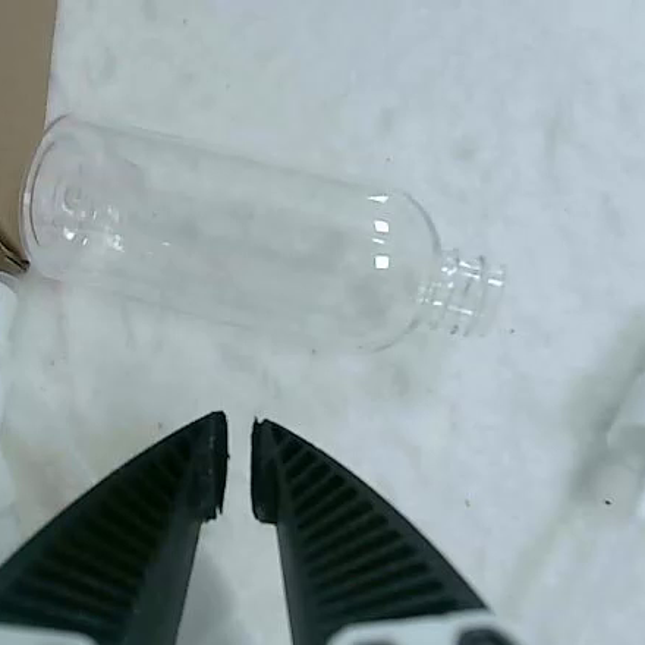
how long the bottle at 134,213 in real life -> 135 millimetres.
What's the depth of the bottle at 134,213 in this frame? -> 191 millimetres.
